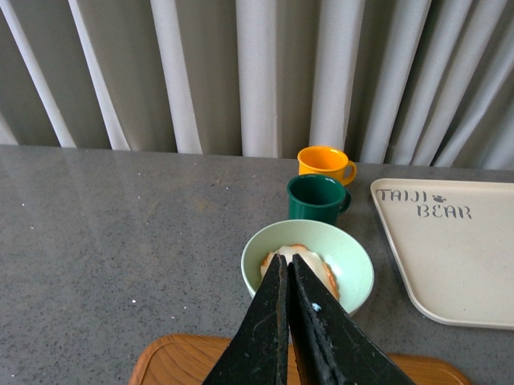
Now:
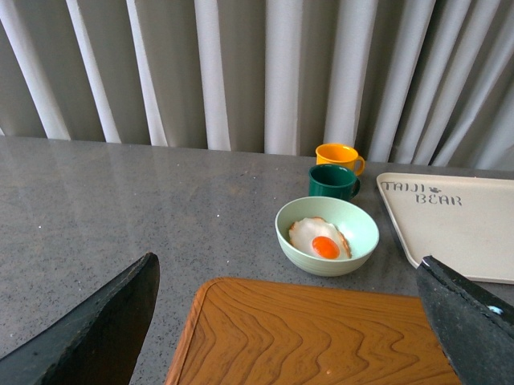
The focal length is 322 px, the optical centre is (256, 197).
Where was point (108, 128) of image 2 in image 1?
[59, 131]
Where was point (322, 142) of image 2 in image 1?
[307, 142]
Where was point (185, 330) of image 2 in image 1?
out of view
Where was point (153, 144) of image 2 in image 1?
[113, 148]
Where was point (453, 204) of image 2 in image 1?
[461, 217]
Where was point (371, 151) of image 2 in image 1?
[364, 150]
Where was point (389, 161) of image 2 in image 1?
[385, 162]
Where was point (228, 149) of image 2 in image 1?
[199, 152]
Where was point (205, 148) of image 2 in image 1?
[173, 151]
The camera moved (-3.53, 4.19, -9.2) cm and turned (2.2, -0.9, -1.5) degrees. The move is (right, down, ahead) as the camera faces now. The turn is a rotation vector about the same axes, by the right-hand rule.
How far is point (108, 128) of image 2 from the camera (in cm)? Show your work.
In image 1: (59, 131)
Lens distortion: small
With the camera's turn undone = (59, 131) rotated by (-2.2, 0.9, 1.5) degrees = (69, 139)
Disparity in x = 69 - 108 = -39 px
Pixels from centre = 69 - 256 = -187 px
Depth = (focal length * move right - pixels from centre * move ahead) / disparity = (322 * (-3.53) - (-187) * (-9.2)) / (-39) = (-1136.66 - 1720.4) / (-39) = -2857.06 / (-39) = 73.3 cm
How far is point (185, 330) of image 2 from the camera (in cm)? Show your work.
In image 1: out of view, so can't triangulate
Estimated depth ≈ 32.2 cm
